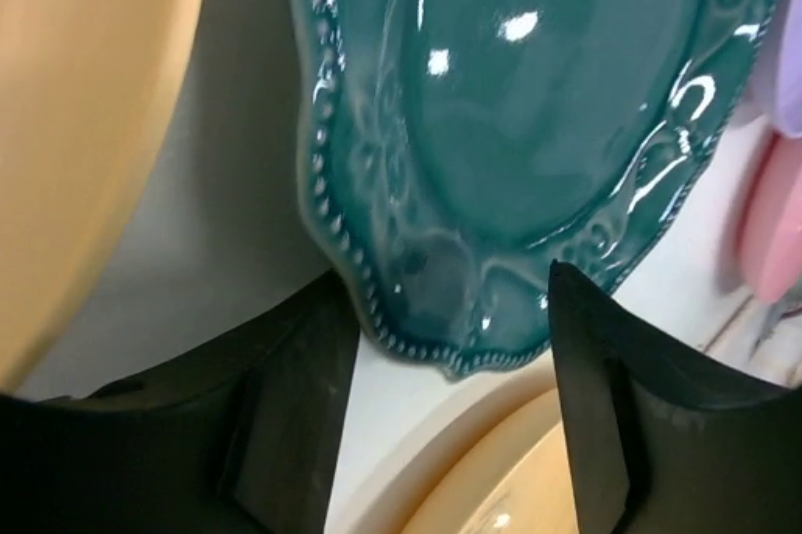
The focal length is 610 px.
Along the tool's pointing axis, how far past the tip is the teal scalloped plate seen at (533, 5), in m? 0.050m
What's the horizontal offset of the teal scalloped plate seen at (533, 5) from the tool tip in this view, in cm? right by 2.0cm
